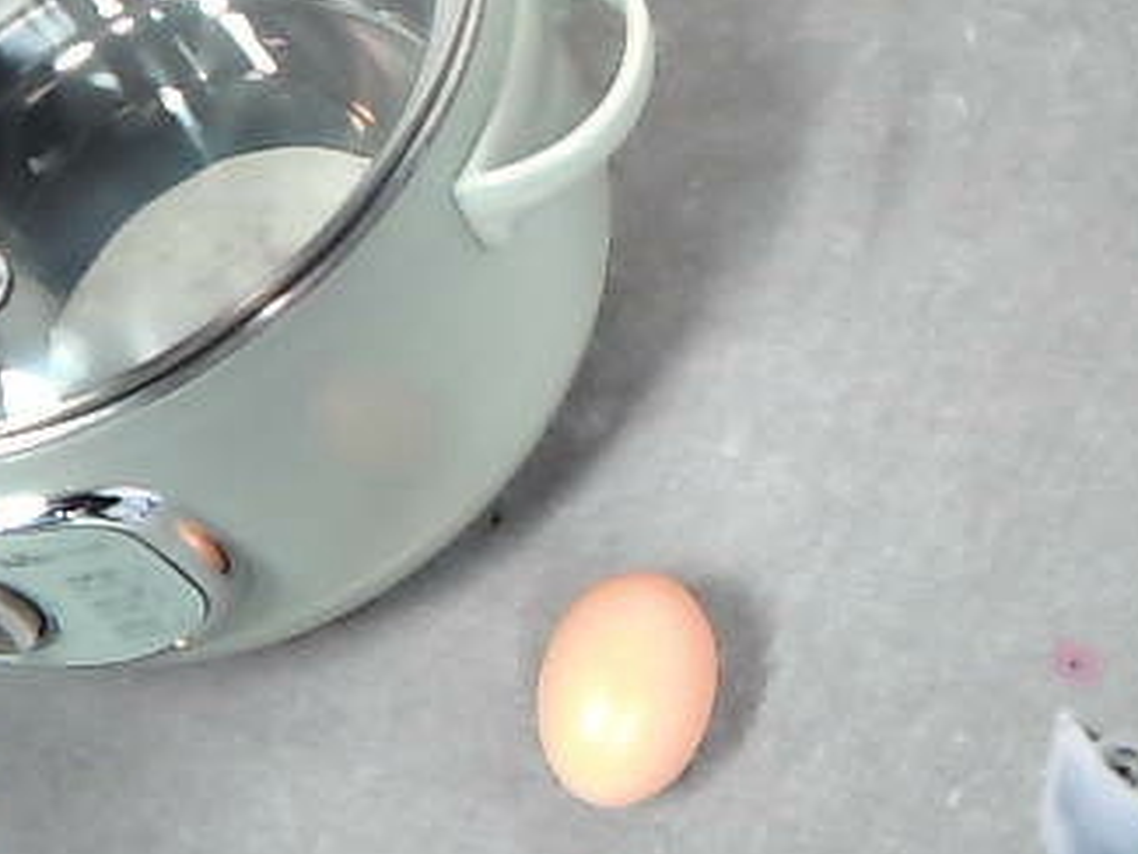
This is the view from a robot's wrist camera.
<question>Which direction should the egg at (628, 680) be nudged, left or right, to bring it sideways toward the lid at (19, 183) in the picture?</question>
<answer>Left</answer>
<question>In standard image coordinates, where y grows downward, which of the pot handle at (495, 197) or the egg at (628, 680) has the smaller y value?</question>
<answer>The pot handle</answer>
<question>Suppose a calibration error shifted a marker from the egg at (628, 680) to the lid at (19, 183). In which direction is the shift, left or right?</question>
<answer>Left</answer>
